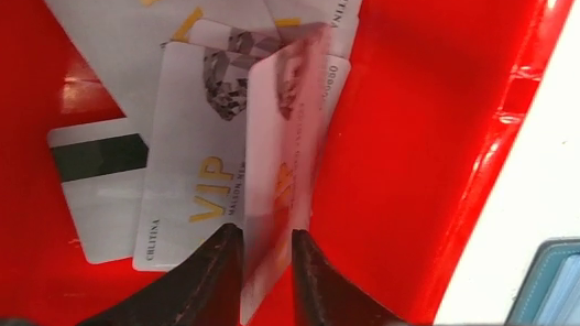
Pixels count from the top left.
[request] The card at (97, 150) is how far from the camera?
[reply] around 15.4 cm
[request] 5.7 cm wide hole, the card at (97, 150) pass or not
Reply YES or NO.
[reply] YES
